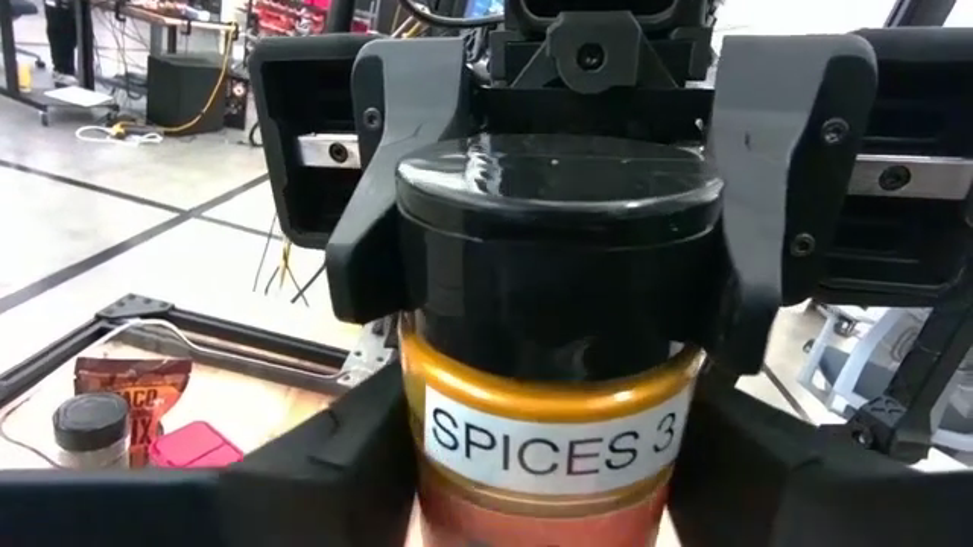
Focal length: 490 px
| claw tip to the small shaker @ x=91, y=426 distance | 0.397 metres |
| claw tip to the spice jar @ x=551, y=441 distance | 0.045 metres |
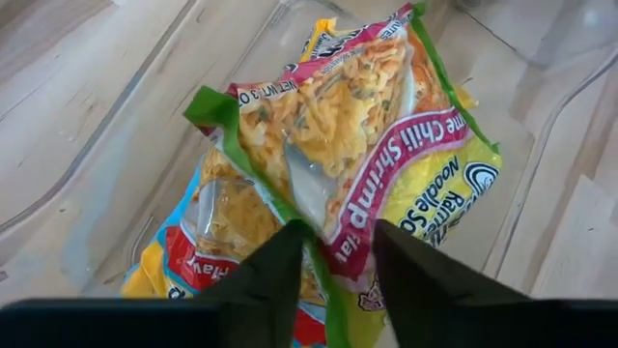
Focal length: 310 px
| claw tip to the lime chili shrimp packet @ x=387, y=145 distance | 0.036 metres |
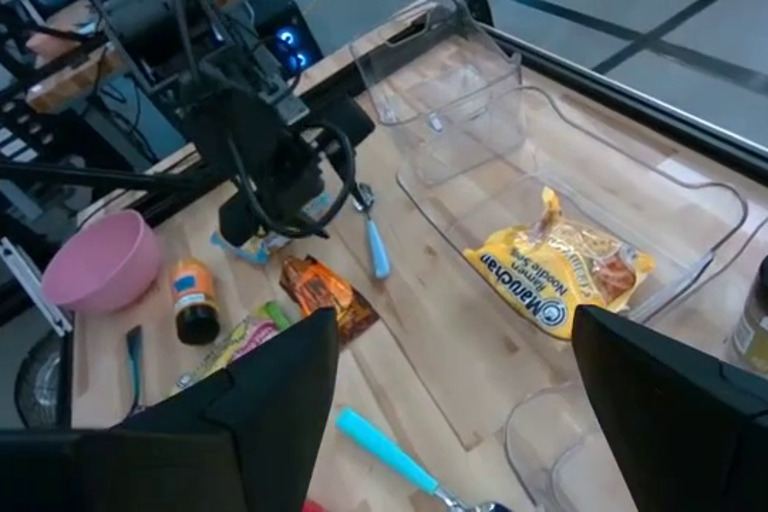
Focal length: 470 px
| claw tip to the yellow noodle packet @ x=561, y=278 distance | 0.289 metres |
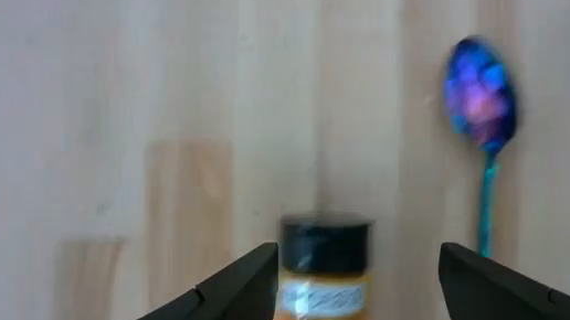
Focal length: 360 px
| claw tip to the orange bottle @ x=320, y=307 distance | 0.054 metres |
